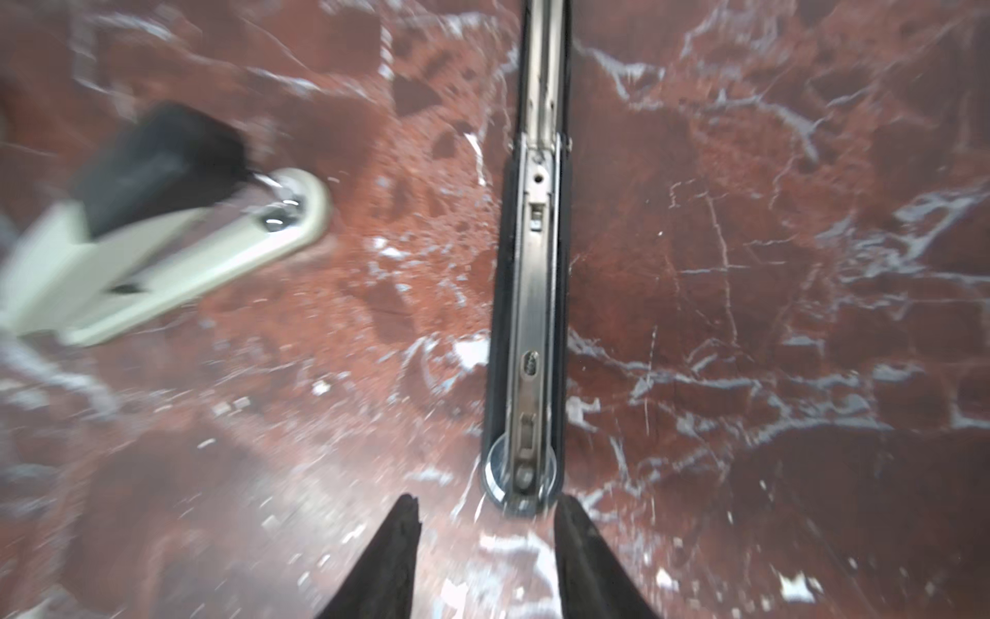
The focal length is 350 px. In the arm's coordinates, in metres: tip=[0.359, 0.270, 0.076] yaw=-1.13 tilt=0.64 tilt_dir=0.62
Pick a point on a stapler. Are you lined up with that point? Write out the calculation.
Stapler: at (77, 289)
Going straight down, the gripper lands at: (494, 466)
Offset right in the image ≈ -0.179 m
Offset up in the image ≈ 0.069 m
Image right, in the arm's axes = (cos(yaw), sin(yaw)) = (cos(-1.13), sin(-1.13)) = (0.427, -0.904)
Image up, in the arm's axes = (-sin(yaw), cos(yaw)) = (0.904, 0.427)
Move = offset right × image right + offset up × image up = -0.179 × (0.427, -0.904) + 0.069 × (0.904, 0.427) = (-0.014, 0.191) m
Goal = tip + move = (0.359, 0.270) + (-0.014, 0.191) = (0.345, 0.461) m
Length of the move = √((-0.014)² + 0.191²) = 0.192 m
Lined up (within 0.02 m)? 0.192 ≥ 0.02, so no
